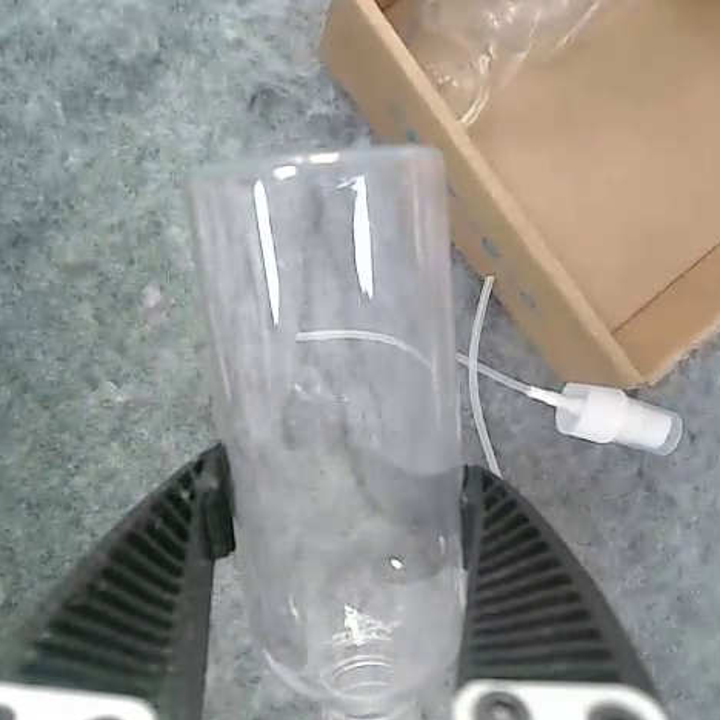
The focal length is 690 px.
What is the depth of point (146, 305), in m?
0.254
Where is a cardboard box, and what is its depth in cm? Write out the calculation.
Pixel: (634, 188)
Edges: (573, 45), (573, 380)
Apparent span = 380 - 45 = 335 px
Actual span ≈ 13.9 cm
Depth = focal length * actual span / apparent span = 690 * 13.9 / 335 = 28.6 cm
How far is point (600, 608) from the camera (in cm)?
9.3
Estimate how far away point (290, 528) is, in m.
0.127
